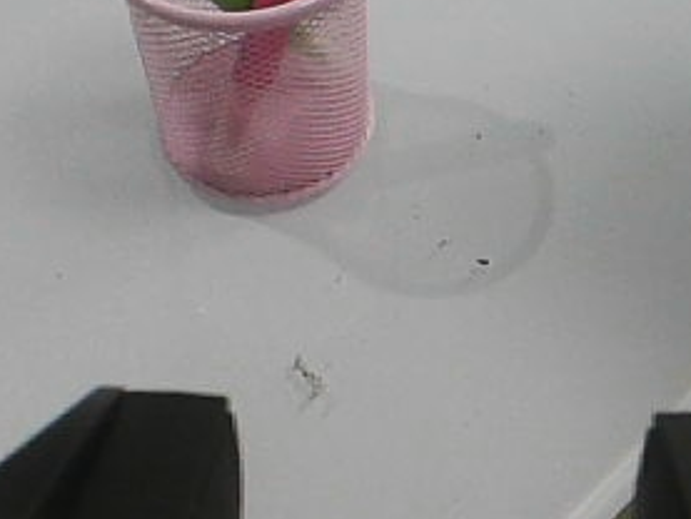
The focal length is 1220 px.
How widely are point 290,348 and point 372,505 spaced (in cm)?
6.3

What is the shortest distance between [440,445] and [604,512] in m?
0.06

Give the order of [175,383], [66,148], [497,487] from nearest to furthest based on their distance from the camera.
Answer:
[497,487] → [175,383] → [66,148]

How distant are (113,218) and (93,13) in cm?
10.5

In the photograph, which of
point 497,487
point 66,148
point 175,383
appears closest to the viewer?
point 497,487

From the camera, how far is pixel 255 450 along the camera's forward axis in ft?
1.30

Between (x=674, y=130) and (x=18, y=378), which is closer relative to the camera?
(x=18, y=378)

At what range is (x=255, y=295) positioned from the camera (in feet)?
1.40

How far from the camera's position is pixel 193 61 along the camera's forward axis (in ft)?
1.28

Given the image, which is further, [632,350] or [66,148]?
[66,148]

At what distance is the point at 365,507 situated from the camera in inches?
15.06

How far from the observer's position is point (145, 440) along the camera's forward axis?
10.8 centimetres

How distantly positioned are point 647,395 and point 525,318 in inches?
1.92

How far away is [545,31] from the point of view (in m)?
0.49

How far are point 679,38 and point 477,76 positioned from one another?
0.09 meters

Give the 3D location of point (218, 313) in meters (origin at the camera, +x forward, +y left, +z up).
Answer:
(0.424, 0.043, -0.018)

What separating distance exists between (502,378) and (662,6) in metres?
0.19

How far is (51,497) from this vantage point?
9.7 cm

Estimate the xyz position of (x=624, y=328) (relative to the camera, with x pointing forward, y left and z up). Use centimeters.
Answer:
(41.2, -9.5, -2.4)

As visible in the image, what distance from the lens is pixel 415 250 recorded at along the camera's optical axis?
43.4 centimetres

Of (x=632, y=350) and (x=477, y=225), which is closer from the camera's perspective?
(x=632, y=350)

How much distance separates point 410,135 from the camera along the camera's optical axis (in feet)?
1.52

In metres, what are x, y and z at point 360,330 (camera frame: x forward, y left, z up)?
(0.417, -0.005, -0.024)
